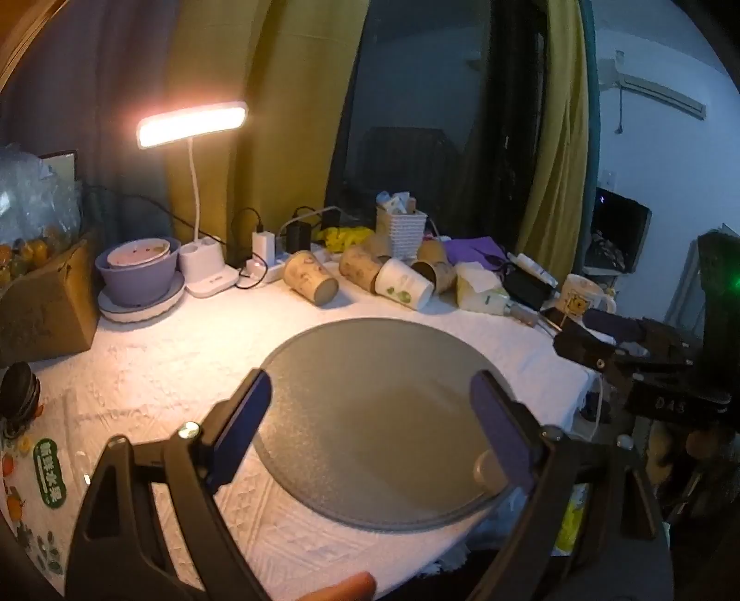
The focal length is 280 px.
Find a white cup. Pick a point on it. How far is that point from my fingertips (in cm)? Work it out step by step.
Where the fingertips would meet: pixel (367, 372), depth: about 13.1 cm
White cup: pixel (403, 285), depth: about 46.9 cm
Ahead = object depth - fingertip depth = 46.9 - 13.1 = 33.8 cm
Right of the fingertips: about 5.9 cm
Down from the fingertips: about -5.8 cm
Total distance = sqrt(ahead^2 + right^2 + down^2) = sqrt(33.8^2 + 5.9^2 + (-5.8)^2) = 34.8 cm
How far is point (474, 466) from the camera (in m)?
0.221
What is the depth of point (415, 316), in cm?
47.0
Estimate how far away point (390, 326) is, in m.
0.432
